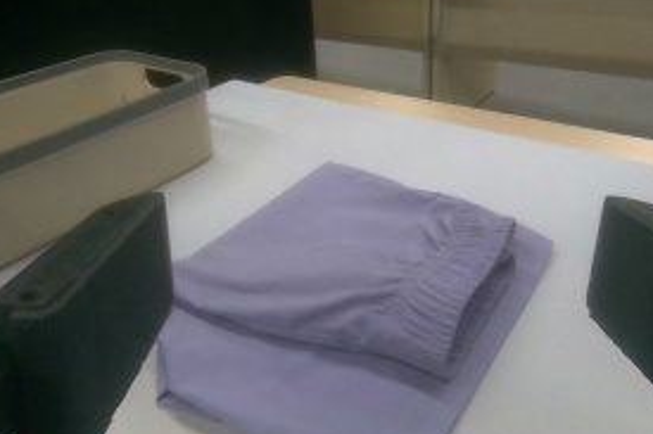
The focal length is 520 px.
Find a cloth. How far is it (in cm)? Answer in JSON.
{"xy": [347, 406], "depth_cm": 26.4}
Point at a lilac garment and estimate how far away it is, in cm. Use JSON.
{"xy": [352, 271], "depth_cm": 30.3}
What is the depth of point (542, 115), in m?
2.17
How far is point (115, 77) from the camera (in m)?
0.60
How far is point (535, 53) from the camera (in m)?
1.64
